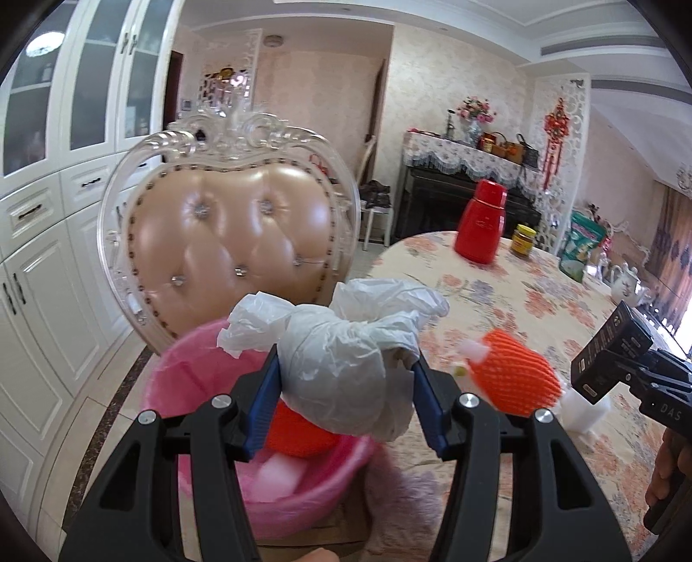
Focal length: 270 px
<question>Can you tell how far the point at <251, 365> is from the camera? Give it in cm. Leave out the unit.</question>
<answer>35.3</answer>
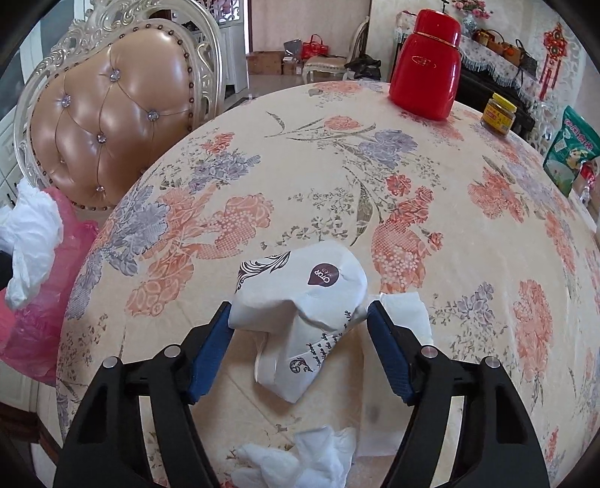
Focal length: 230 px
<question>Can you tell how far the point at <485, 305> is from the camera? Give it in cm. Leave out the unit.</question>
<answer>14.6</answer>
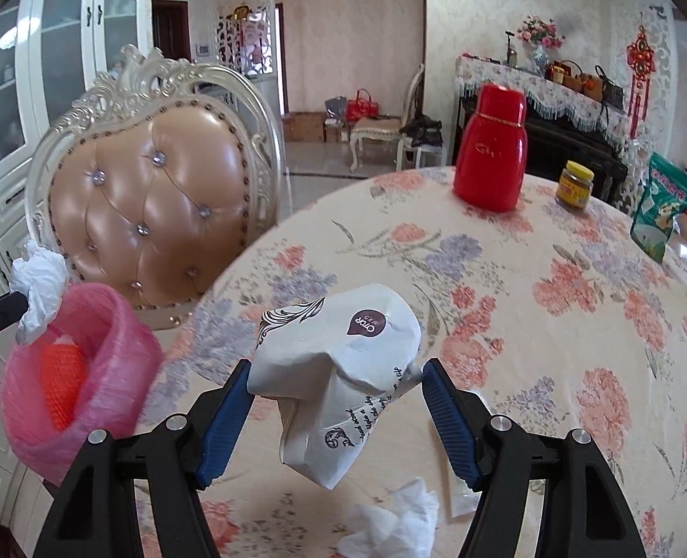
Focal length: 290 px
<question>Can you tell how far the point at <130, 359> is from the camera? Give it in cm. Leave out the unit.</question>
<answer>21.7</answer>
